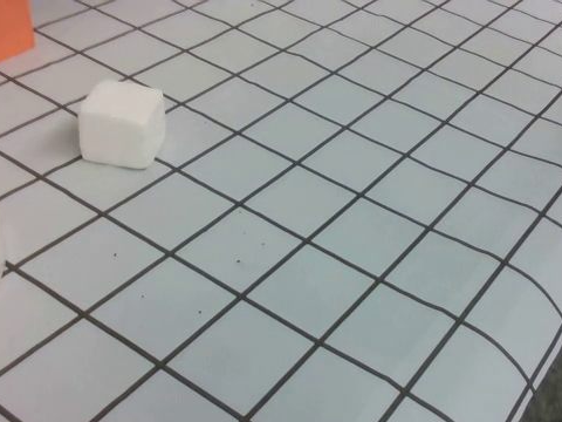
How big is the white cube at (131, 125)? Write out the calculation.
Actual size ≈ 4.4 cm
Endpoints: (78, 117), (164, 130)
Size in the image = √((164 − 78)² + (130 − 117)²) = 87 px
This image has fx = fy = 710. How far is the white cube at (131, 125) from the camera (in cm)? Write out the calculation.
Depth = focal length × actual size ÷ size in the image = 710 × 4.4 ÷ 87 = 35.9 cm
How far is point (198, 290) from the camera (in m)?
0.307
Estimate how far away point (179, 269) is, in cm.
31.5
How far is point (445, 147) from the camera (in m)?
0.421
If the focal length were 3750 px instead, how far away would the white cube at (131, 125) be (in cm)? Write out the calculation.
Depth = focal length × actual size ÷ size in the image = 3750 × 4.4 ÷ 87 = 189.7 cm
